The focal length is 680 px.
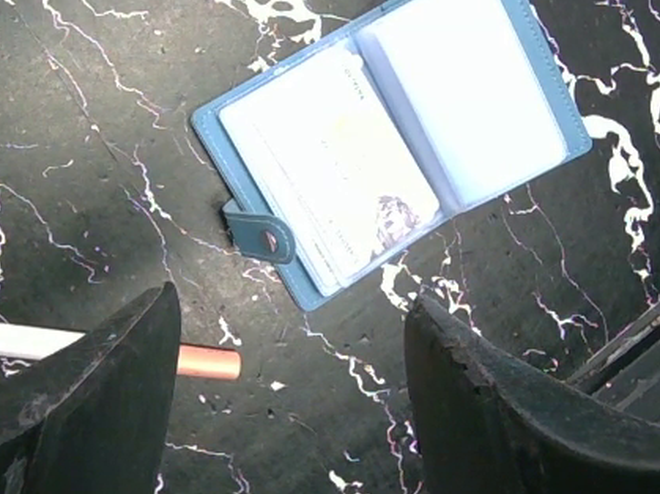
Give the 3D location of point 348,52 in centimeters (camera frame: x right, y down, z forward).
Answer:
(0.8, -8.6, 30.0)

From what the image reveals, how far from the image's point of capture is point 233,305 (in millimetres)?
305

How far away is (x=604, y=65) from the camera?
13.96 inches

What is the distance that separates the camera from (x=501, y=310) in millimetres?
352

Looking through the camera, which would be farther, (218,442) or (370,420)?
(370,420)

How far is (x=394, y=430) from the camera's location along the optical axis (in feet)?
1.12

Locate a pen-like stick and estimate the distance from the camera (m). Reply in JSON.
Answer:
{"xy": [14, 340], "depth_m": 0.268}

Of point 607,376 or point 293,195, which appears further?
point 607,376

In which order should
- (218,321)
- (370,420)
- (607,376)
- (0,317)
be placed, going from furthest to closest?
(607,376) > (370,420) > (218,321) > (0,317)

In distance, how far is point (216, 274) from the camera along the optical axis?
301 mm

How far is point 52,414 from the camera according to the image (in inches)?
3.13

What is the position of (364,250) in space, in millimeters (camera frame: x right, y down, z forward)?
(15, 2, 310)

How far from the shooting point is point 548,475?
6.6cm

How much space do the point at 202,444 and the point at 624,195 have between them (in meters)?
0.25

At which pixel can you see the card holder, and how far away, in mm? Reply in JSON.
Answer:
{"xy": [396, 136], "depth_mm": 308}

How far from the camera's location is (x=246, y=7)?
29.1cm

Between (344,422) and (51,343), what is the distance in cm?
14.0

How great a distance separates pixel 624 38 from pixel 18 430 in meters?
0.36

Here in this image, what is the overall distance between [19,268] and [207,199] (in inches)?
3.24
